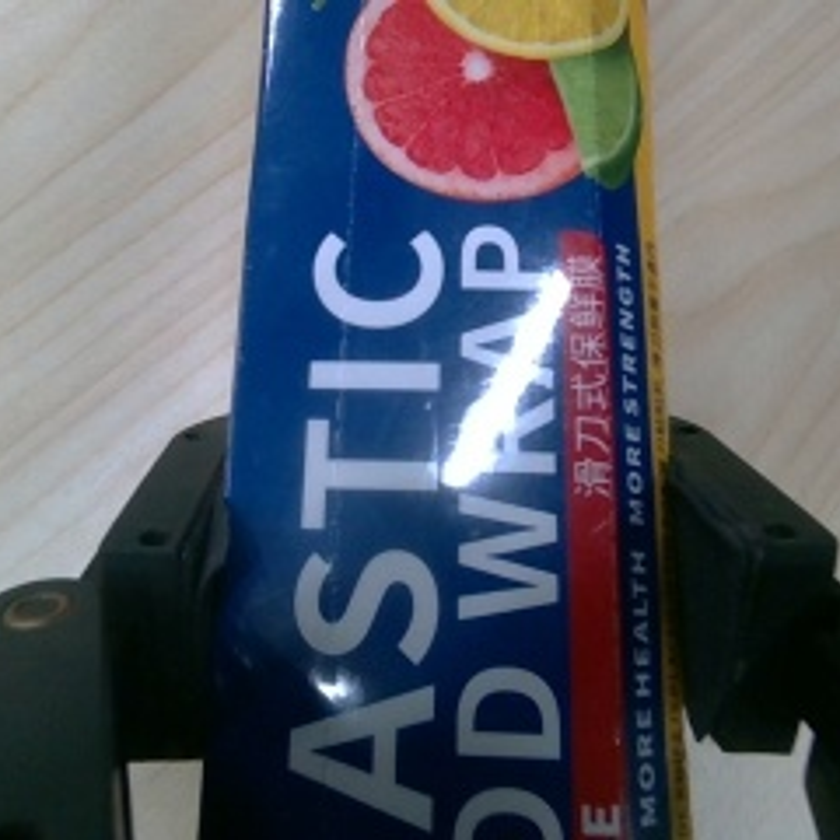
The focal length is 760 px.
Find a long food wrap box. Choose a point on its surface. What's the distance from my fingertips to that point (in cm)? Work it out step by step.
Where the fingertips would meet: at (429, 463), depth ≈ 11.2 cm
Long food wrap box: at (446, 673), depth ≈ 7.6 cm
Forward = object depth − fingertip depth = 7.6 − 11.2 = -3.6 cm
Right of the fingertips ≈ -0.2 cm
Down from the fingertips ≈ 1.9 cm
Distance = √(forward² + right² + down²) = √((-3.6)² + (-0.2)² + 1.9²) = 4.1 cm
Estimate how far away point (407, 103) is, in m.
0.10
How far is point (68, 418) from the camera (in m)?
0.13
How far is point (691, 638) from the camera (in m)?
0.08
